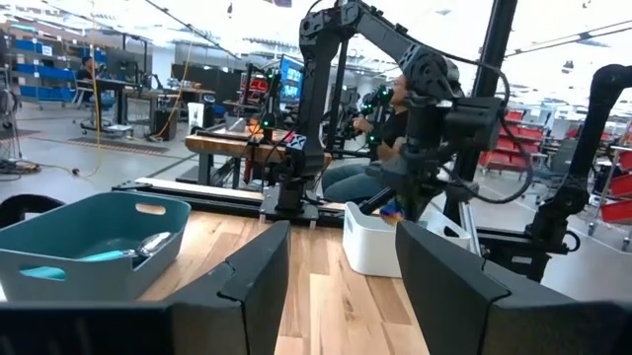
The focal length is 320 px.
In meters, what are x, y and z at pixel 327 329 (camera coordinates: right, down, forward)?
(0.011, 0.176, 0.375)

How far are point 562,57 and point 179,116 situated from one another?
5702mm

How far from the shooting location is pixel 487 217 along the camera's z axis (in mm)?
3544

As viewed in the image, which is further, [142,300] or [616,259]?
[616,259]

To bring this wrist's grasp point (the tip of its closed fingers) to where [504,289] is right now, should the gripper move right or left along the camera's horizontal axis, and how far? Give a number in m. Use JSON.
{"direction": "right", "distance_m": 0.026}

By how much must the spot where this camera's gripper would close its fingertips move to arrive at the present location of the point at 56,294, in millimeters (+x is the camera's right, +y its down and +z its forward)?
(-266, 93, 200)

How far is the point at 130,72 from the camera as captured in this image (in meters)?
4.830

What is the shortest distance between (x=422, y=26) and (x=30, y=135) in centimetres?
544.7

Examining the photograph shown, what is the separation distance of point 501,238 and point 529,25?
14.775ft

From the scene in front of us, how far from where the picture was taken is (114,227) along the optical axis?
491 mm

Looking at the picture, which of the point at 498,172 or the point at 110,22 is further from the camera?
the point at 498,172

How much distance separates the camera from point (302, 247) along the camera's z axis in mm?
582

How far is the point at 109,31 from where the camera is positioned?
185.48 inches

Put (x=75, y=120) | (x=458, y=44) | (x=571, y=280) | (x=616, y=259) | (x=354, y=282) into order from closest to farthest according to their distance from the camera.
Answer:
1. (x=354, y=282)
2. (x=571, y=280)
3. (x=616, y=259)
4. (x=458, y=44)
5. (x=75, y=120)

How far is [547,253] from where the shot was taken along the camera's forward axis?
2.338ft

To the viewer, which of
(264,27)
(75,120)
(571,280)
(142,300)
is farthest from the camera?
(75,120)

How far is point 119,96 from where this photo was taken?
4960mm

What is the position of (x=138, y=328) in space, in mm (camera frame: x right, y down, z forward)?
(-19, 16, 34)

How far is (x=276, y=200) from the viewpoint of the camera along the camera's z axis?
29.40 inches

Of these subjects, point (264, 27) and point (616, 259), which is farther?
point (264, 27)

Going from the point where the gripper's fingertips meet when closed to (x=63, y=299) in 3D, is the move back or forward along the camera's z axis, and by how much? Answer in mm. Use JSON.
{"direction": "forward", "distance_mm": 203}

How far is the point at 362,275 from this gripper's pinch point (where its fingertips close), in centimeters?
42.8

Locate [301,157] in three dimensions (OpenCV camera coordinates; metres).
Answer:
(-0.033, -0.047, 0.655)

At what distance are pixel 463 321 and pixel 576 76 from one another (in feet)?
18.718

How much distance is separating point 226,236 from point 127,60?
533.7 centimetres

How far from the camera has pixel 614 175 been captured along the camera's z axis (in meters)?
3.590

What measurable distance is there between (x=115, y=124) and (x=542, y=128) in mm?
6577
